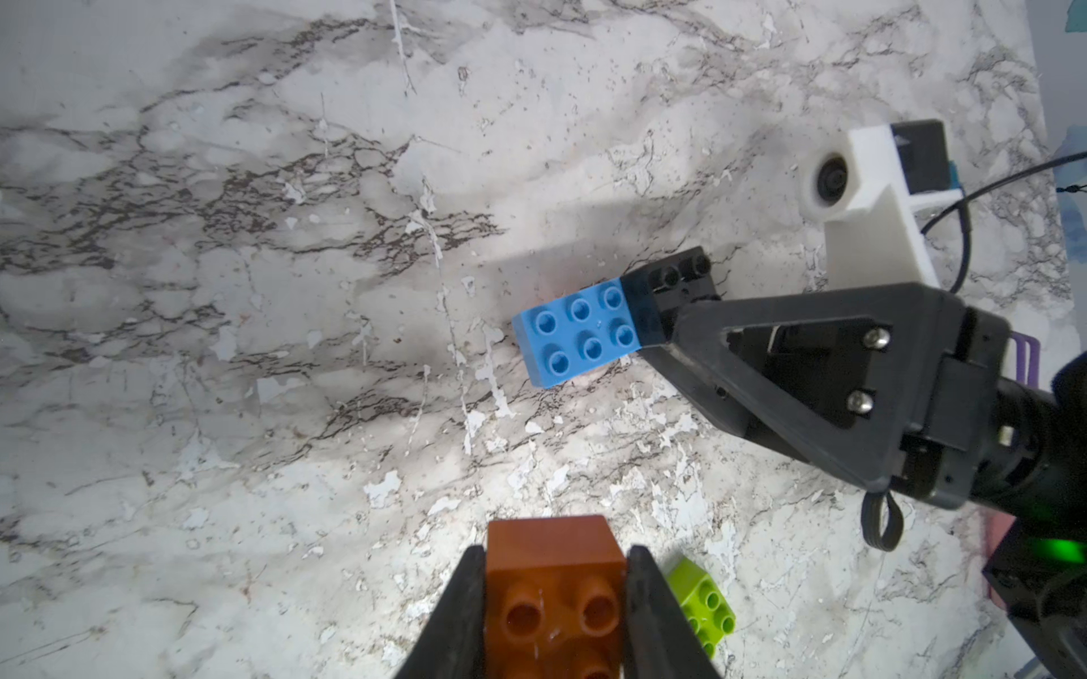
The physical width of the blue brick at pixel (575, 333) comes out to 3.2 cm.
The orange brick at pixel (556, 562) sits 8.4 cm from the camera.
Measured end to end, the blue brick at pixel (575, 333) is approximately 5.1 cm.
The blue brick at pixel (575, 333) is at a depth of 16.7 cm.
